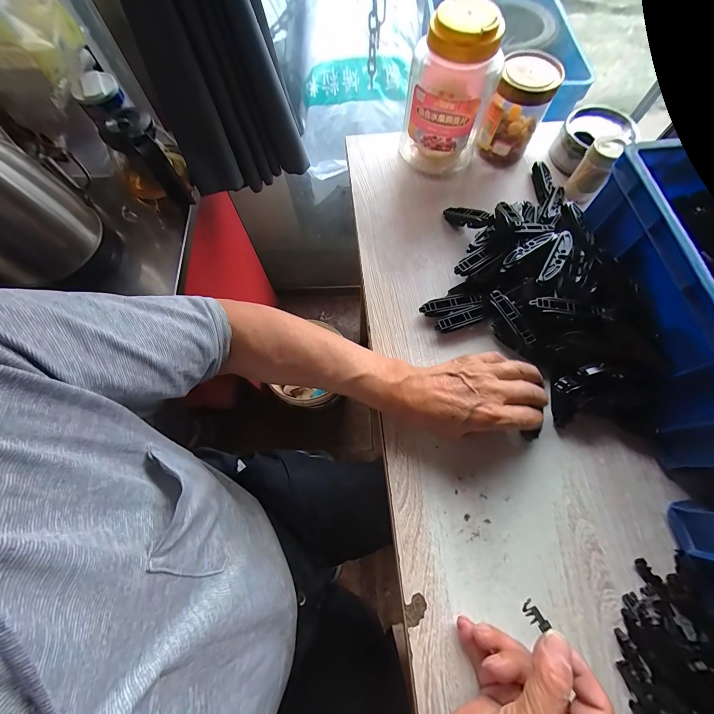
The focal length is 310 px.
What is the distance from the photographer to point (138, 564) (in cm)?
20.5

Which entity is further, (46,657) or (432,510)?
(432,510)

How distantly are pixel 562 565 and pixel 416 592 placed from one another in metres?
0.148

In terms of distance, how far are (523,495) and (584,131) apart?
54.6cm

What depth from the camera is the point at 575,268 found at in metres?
0.363

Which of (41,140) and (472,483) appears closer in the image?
(472,483)

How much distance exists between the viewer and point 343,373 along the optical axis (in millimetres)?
325

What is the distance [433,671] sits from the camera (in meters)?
0.276

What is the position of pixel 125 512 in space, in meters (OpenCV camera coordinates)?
(-0.165, 0.111, 0.219)

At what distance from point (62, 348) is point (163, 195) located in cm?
39.8

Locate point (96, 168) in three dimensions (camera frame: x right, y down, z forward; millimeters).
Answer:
(-442, -320, 523)

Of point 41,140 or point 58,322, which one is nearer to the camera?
point 58,322

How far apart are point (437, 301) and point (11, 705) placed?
419 mm

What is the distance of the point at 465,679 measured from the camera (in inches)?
10.74

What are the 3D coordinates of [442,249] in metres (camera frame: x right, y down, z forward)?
(0.122, -0.153, 0.441)

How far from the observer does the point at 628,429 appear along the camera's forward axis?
34.3 centimetres

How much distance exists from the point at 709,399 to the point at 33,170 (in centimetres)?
76.7

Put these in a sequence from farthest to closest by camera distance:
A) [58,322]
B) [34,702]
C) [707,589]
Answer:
[707,589]
[58,322]
[34,702]

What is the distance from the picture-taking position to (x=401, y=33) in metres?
1.008

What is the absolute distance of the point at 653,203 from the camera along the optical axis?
30.9 centimetres

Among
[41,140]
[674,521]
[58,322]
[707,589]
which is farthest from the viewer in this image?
[41,140]

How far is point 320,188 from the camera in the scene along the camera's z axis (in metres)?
0.981

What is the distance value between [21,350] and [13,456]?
0.060 m
